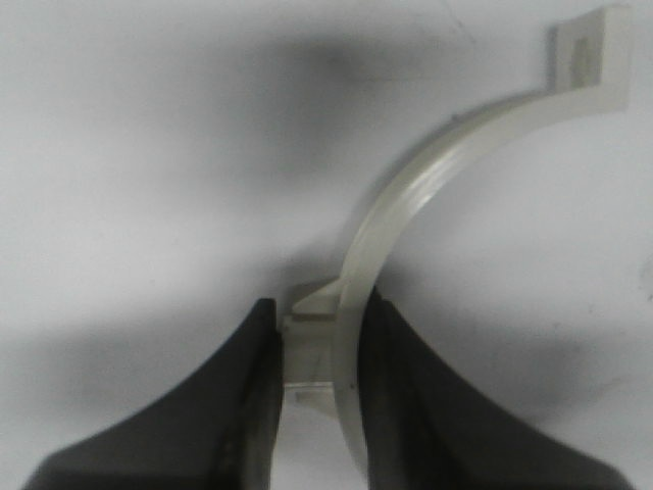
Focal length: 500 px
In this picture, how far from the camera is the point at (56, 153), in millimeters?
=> 118 mm
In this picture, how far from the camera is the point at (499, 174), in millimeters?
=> 130 mm
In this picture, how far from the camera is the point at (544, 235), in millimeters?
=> 135 mm
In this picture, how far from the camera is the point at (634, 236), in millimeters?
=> 138 mm
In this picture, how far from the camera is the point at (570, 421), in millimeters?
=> 146 mm
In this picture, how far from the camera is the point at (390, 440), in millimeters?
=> 93 mm
